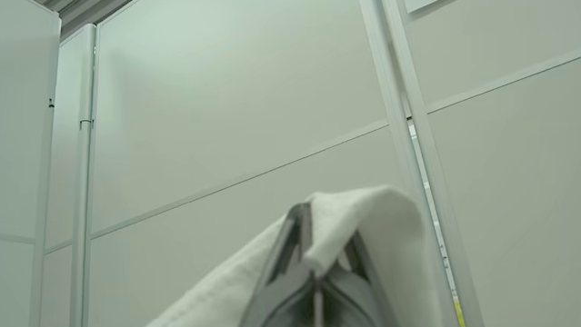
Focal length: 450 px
Q: From the viewpoint of this shot, is point (531, 281) under 50 cm away?
Options: Yes | No
A: No
Q: I want to know how far point (195, 96) is from the camera.
Options: 256 cm | 128 cm | 181 cm
A: 128 cm
Q: Estimate the camera's range to point (366, 76).
Options: 143 cm | 101 cm
A: 101 cm
Q: What's the range from the camera to point (213, 227)?
Options: 185 cm | 67 cm | 40 cm | 111 cm
A: 111 cm
